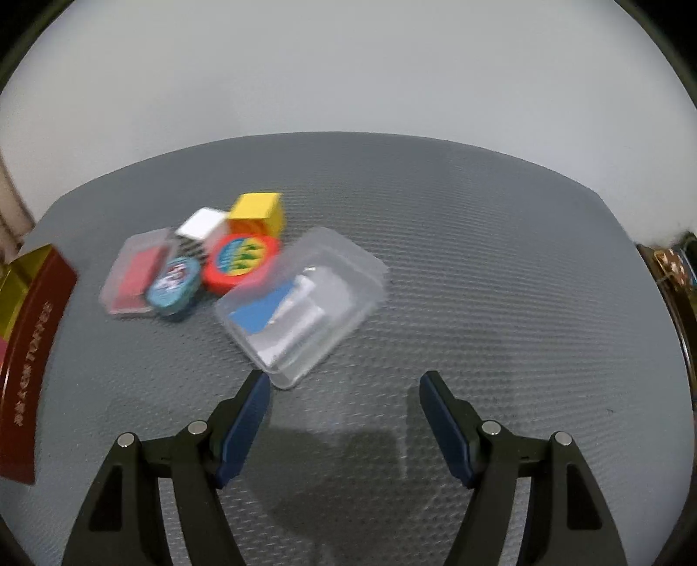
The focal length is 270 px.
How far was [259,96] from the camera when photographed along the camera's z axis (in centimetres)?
26.7

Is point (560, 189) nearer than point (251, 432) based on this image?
No

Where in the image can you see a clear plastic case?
(301,305)

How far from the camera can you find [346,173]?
0.764 ft

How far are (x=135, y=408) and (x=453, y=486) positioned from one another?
181 mm

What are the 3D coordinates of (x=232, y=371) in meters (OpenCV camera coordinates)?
(-0.062, 0.037, 0.129)

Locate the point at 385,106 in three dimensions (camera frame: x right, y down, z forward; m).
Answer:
(0.046, -0.252, 0.283)

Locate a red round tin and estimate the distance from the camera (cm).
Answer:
(238, 264), 14.9 cm

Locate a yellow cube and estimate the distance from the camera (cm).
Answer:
[257,213], 15.6 cm

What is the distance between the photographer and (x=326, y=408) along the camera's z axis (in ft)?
0.40

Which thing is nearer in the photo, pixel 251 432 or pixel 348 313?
pixel 251 432

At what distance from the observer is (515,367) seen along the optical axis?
133 mm

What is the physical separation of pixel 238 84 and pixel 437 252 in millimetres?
335

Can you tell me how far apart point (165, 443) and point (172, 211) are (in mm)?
222

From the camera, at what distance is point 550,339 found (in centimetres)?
14.2

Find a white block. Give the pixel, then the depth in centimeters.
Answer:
[203, 227], 15.4 centimeters

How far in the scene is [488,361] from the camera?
13.6 cm

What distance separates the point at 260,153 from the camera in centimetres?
26.1

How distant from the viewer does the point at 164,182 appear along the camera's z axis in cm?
24.0

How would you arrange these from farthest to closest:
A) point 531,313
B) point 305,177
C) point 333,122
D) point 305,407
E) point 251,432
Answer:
1. point 333,122
2. point 305,177
3. point 531,313
4. point 305,407
5. point 251,432

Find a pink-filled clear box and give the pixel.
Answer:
[133, 272]

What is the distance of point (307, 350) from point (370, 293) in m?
0.05

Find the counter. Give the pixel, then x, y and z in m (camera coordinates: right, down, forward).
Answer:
(458, 261), at (0.075, -0.027, 0.175)
